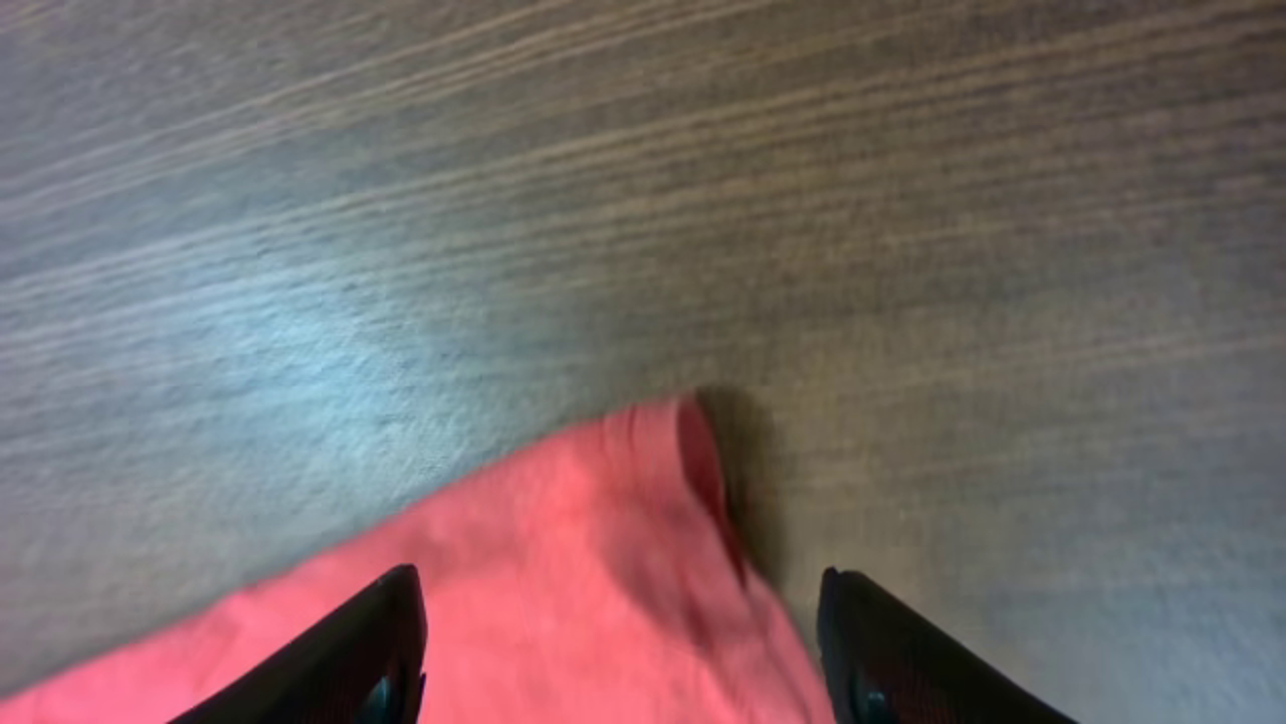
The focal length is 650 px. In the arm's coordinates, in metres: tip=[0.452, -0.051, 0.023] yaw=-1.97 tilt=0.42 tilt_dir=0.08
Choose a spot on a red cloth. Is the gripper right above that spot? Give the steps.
Red cloth: pixel (609, 620)
Going straight down, the gripper lands at: (667, 535)
Offset right in the image: about -0.012 m
Offset up in the image: about -0.018 m
Image right, in the arm's axes = (cos(yaw), sin(yaw)) = (cos(-1.97), sin(-1.97)) = (-0.389, -0.921)
Image up, in the arm's axes = (-sin(yaw), cos(yaw)) = (0.921, -0.389)
Move = offset right * image right + offset up * image up = -0.012 * (-0.389, -0.921) + (-0.018) * (0.921, -0.389) = (-0.012, 0.018) m
New position = tip + move = (0.452, -0.051) + (-0.012, 0.018) = (0.440, -0.033) m
Length of the move = sqrt((-0.012)^2 + 0.018^2) = 0.022 m
Lined up (within 0.02 m)? 0.022 >= 0.02, so no
